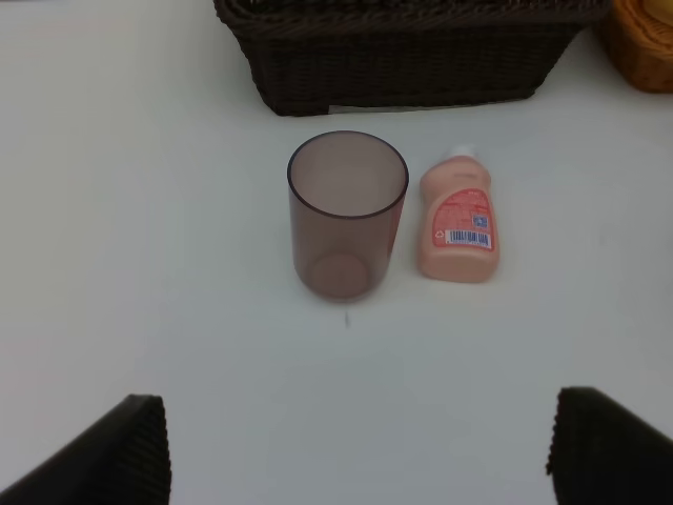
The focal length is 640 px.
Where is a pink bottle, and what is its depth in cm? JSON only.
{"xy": [459, 247], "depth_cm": 41.5}
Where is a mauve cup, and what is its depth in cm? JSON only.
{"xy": [347, 176], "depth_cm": 37.6}
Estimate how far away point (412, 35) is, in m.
0.461
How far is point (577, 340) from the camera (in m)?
0.413
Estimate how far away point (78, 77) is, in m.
0.540
